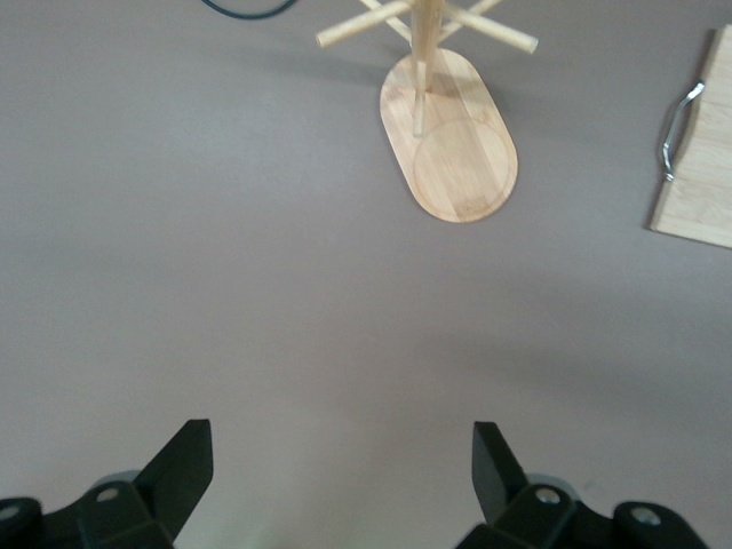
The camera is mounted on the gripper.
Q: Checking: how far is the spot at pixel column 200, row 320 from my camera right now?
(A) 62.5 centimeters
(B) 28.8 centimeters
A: A
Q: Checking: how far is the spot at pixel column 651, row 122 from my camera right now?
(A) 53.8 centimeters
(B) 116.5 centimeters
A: A
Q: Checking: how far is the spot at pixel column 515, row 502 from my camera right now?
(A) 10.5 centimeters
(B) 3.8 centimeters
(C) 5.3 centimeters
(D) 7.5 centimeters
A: A
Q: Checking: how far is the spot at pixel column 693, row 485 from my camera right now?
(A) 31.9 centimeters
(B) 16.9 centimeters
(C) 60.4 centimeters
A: C
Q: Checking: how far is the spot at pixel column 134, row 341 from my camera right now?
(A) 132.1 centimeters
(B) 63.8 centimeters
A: B
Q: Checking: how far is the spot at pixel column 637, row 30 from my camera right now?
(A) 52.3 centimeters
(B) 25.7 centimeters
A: A
